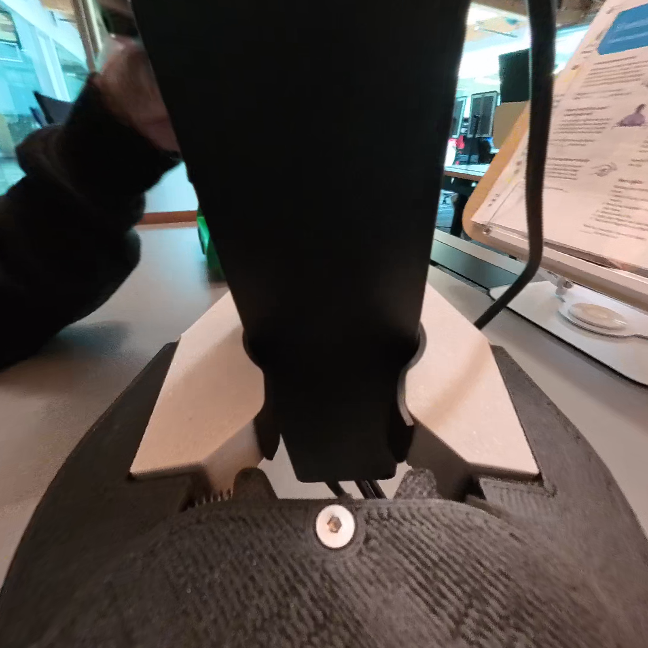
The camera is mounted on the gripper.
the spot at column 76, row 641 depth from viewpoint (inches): 1.7
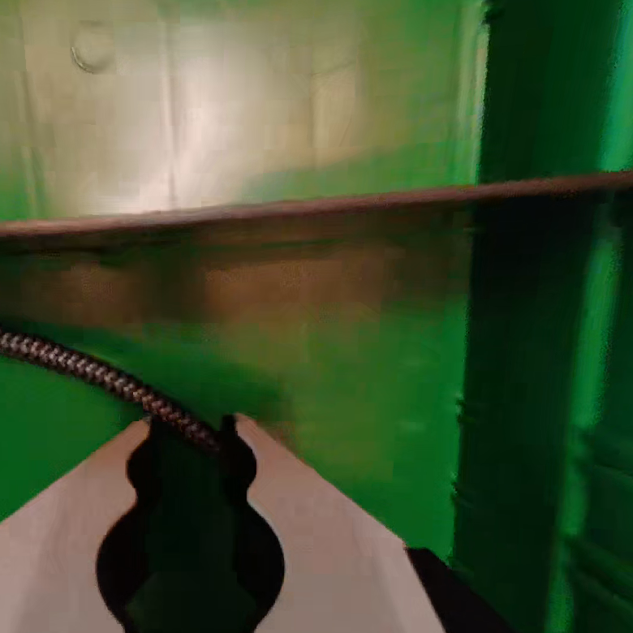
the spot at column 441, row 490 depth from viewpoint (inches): 7.3
